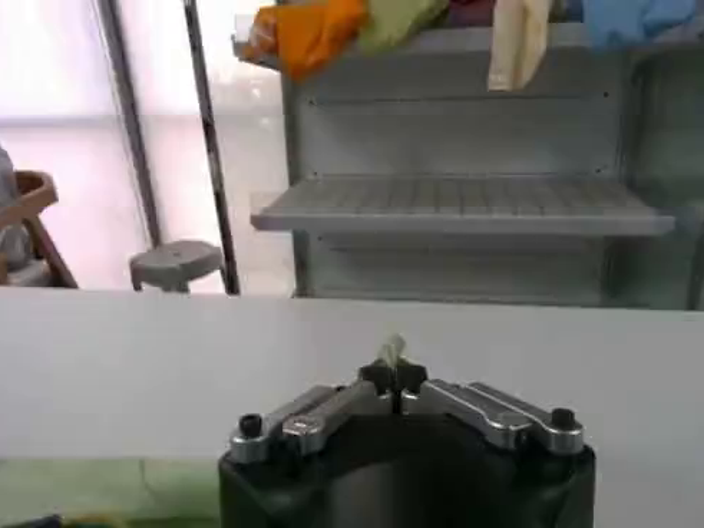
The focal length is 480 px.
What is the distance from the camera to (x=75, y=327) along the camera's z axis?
1.659 ft

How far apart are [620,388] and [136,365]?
40.2cm

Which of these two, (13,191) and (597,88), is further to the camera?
(13,191)

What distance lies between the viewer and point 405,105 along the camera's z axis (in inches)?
50.68

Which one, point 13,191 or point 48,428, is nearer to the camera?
point 48,428

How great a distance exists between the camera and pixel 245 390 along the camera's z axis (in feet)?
1.247

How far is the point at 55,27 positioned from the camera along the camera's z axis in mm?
1709

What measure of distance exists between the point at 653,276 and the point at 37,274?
1.766 metres

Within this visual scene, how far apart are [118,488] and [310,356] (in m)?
0.180

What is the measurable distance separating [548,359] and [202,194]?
1.598 meters

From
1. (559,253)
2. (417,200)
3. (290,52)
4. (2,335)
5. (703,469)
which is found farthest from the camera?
(559,253)

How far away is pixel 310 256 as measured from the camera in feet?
4.892

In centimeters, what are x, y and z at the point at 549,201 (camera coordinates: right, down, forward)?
(45.2, -14.2, 106.0)

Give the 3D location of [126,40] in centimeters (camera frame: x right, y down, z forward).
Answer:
(-75.6, -75.0, 165.0)

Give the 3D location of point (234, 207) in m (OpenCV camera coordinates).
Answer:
(-0.249, -0.120, 1.031)

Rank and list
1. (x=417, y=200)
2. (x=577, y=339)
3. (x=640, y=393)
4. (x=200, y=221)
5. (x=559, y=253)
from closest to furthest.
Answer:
1. (x=640, y=393)
2. (x=577, y=339)
3. (x=417, y=200)
4. (x=559, y=253)
5. (x=200, y=221)

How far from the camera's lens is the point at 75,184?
6.349 ft

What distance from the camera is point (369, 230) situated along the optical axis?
3.459ft

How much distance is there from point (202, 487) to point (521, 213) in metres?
0.880

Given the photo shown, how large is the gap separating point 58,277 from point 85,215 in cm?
50.5

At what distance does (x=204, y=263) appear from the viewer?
1599 mm

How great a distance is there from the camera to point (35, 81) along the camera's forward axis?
5.927ft

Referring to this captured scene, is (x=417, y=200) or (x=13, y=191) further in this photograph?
(x=13, y=191)
